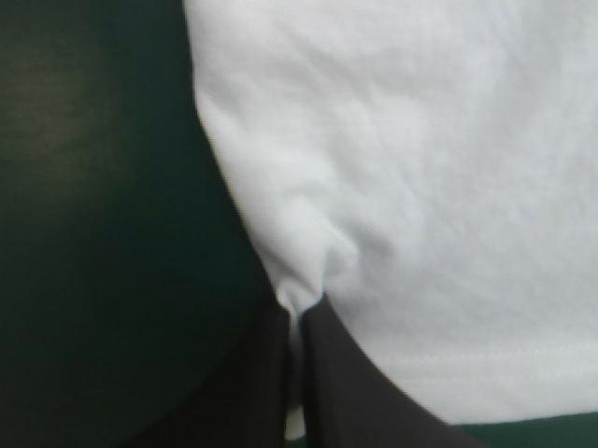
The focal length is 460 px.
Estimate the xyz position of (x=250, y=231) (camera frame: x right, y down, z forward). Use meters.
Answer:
(-0.010, 0.007, 0.105)

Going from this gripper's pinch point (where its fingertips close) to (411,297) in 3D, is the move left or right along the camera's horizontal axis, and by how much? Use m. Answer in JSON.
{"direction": "right", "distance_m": 0.028}

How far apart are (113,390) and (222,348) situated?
3.0cm

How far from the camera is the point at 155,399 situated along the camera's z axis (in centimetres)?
12.0

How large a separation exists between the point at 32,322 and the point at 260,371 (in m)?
0.06

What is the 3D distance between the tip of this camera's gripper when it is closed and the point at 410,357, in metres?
0.03

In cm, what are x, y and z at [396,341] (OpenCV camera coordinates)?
(2.7, 3.7, 12.2)

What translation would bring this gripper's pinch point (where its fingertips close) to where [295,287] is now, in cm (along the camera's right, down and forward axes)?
(-0.2, -1.1, -1.0)

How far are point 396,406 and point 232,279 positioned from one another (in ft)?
0.17

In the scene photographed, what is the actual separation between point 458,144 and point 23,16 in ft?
0.30

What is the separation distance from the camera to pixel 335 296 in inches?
4.56

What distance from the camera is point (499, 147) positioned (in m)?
0.11

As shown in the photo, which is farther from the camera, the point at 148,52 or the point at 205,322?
the point at 205,322

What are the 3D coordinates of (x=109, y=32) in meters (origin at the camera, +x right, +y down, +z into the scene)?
(-0.035, -0.032, 0.087)

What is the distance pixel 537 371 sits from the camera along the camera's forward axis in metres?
0.13

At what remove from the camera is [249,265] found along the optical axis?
10.8 cm

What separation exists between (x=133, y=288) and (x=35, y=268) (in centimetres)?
2.1

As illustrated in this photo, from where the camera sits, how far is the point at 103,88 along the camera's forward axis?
0.09 m

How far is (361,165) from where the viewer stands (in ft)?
0.34

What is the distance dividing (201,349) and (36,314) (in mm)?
39

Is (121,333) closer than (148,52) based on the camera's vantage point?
No

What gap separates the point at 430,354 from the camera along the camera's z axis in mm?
124

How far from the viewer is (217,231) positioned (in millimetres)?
104

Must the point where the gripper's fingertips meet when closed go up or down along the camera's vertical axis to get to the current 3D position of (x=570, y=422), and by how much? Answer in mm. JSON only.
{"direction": "down", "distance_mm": 33}
